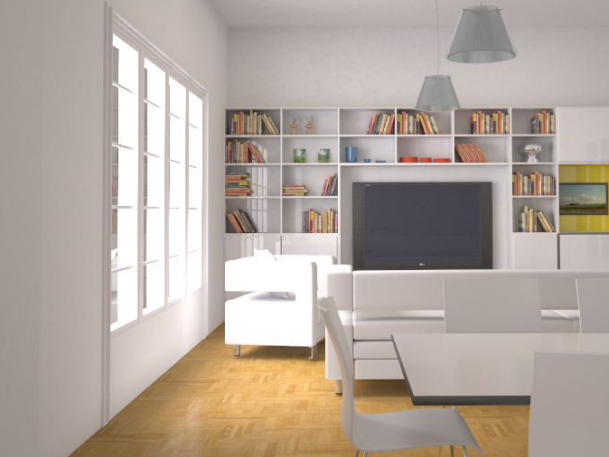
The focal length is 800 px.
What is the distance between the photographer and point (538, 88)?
374 inches

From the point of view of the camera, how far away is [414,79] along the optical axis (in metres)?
9.58

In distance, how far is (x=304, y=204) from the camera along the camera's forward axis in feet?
31.5

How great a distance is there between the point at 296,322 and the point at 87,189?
2.77m

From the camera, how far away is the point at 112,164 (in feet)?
17.0

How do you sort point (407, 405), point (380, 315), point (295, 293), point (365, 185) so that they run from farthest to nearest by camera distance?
point (365, 185), point (295, 293), point (380, 315), point (407, 405)

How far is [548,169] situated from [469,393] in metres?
7.55

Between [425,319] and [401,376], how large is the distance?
1.36ft

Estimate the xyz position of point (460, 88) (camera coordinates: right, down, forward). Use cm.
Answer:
(189, -169, 955)

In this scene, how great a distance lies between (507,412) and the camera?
16.5 feet

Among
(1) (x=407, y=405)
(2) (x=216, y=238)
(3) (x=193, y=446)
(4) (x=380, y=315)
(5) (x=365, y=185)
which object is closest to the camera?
(3) (x=193, y=446)

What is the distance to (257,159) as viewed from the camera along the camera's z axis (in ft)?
30.8

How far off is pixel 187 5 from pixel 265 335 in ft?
9.94

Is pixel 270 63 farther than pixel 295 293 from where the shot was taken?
Yes

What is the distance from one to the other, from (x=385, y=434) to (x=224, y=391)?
2993mm

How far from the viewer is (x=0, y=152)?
3.00m

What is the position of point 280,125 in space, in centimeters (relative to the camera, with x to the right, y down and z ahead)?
(-28, -120, 931)

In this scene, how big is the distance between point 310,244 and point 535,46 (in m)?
3.63

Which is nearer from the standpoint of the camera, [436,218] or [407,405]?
[407,405]

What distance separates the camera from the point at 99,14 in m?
4.72

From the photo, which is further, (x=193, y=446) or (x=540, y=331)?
(x=193, y=446)

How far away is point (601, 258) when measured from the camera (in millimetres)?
9111

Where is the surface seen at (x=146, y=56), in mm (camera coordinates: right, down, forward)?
(-1141, -1249, 5825)
